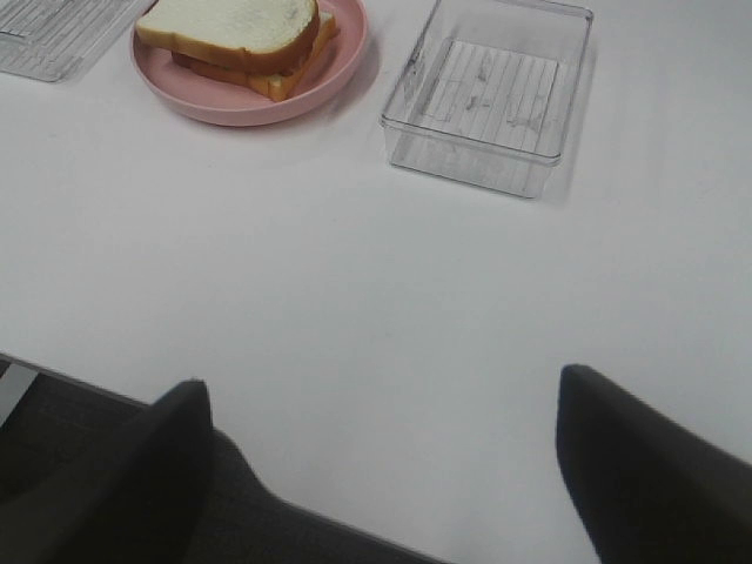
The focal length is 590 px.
Input: Along the gripper frame's vertical axis, how far is the round pink plate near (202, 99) from where the gripper points (millimetres)? Count down as positive.
Output: -21
Input: Relative to my fingertips, how far to the side is the sandwich near (260, 46) (millimetres)? Positive means right.
Output: -83
Input: Forward distance along the approach axis, fingertips to the sandwich near (260, 46) (millimetres)?
Output: 398
